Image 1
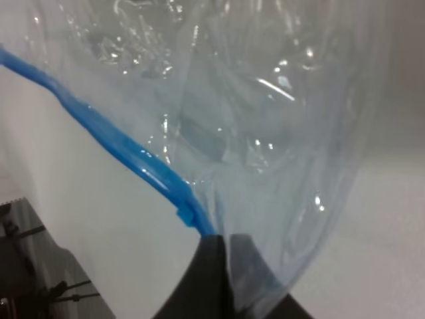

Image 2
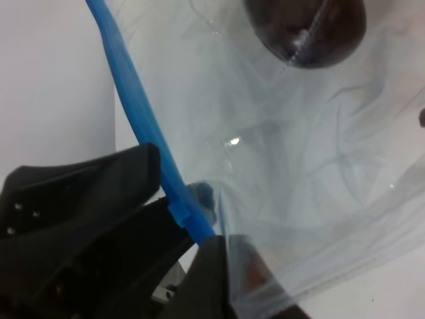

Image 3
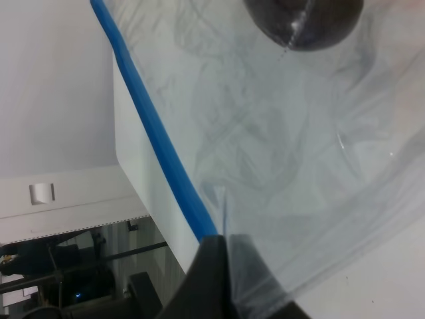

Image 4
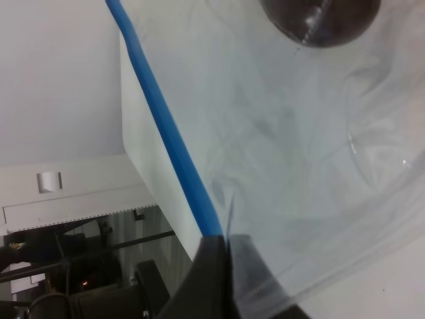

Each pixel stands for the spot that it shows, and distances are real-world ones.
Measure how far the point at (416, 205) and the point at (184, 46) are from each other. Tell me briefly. Somewhere around 12.2 in.
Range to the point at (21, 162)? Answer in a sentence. It's about 31.4 in away.
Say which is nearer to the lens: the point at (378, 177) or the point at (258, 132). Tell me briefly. the point at (378, 177)
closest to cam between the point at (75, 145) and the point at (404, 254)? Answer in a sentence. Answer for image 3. Pretty sure it's the point at (404, 254).
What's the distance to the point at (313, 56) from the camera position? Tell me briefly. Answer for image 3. Somewhere near 10.4 in.
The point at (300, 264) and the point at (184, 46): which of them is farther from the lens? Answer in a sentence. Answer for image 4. That would be the point at (184, 46).
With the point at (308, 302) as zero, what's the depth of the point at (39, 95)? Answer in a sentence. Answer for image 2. The gap is 16.1 in.
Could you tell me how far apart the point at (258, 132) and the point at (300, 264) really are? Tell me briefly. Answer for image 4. Around 4.6 in.
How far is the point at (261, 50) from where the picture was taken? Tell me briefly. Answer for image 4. Approximately 13.3 in.
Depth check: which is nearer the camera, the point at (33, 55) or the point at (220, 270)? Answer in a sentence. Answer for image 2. The point at (220, 270) is closest.
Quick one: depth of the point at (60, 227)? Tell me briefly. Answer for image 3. Depth: 56.6 in.
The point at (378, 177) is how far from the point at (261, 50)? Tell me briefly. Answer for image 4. Approximately 5.9 in.
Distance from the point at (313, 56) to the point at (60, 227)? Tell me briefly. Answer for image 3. 53.4 in
